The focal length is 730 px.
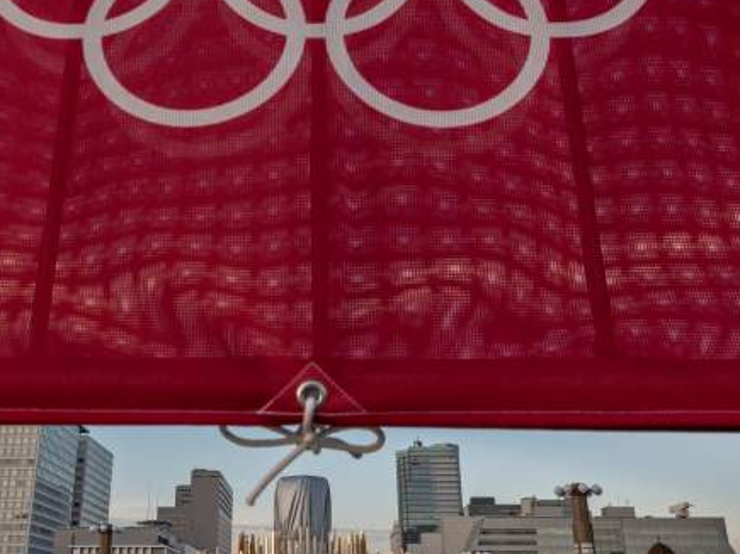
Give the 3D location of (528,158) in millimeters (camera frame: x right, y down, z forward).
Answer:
(403, -307, 1932)

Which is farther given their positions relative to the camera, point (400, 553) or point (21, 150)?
point (400, 553)

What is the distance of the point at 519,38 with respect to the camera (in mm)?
2067

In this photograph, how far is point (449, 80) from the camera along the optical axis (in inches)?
78.5

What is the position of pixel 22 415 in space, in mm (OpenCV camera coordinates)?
(-754, 302, 1521)

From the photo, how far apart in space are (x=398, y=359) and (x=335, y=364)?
144mm

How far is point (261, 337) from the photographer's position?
1.68 meters

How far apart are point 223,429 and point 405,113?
0.95 metres

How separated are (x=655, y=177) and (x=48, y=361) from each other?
1.58 metres

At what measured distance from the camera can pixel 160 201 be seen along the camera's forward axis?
1793mm

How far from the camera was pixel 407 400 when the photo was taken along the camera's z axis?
163cm

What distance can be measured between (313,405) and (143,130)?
0.86 metres

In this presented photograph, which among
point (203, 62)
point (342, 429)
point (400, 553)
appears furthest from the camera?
point (400, 553)

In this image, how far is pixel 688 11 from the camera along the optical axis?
211cm

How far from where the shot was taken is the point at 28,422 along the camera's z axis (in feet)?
4.71

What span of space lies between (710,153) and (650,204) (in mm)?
222

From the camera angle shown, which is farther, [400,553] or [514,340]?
[400,553]

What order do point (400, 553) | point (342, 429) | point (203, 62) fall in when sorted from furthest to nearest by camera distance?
point (400, 553), point (203, 62), point (342, 429)

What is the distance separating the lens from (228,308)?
1704 millimetres

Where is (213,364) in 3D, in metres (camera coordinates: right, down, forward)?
(-0.36, 0.20, 1.62)

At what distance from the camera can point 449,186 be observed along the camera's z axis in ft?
6.16

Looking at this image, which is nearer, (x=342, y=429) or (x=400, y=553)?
(x=342, y=429)

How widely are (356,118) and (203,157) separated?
42cm
